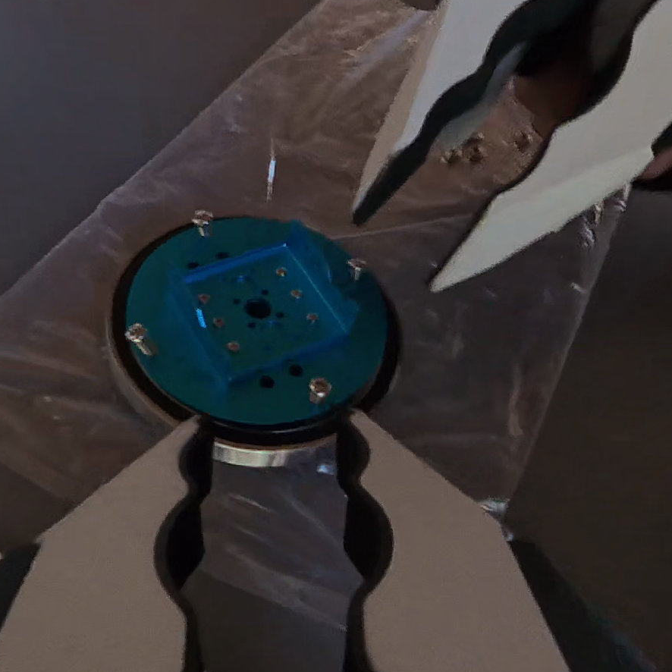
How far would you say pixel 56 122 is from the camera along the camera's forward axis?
0.249 m

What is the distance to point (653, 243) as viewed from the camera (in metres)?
0.304

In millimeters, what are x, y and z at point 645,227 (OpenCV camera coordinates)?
(138, -42, 310)

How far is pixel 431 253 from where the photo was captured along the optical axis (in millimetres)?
261

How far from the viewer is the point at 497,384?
0.757ft

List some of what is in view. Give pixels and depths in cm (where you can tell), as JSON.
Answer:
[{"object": "round blue disc", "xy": [154, 292], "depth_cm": 19.3}, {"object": "square blue bracket", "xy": [256, 312], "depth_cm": 19.9}, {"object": "clear plastic bag", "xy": [27, 347]}]

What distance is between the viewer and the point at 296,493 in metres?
0.182

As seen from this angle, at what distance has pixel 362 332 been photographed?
19.9cm

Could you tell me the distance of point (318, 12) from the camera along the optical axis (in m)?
0.338

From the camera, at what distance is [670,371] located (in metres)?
0.259

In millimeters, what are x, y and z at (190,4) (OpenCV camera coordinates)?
(-69, -142, 315)
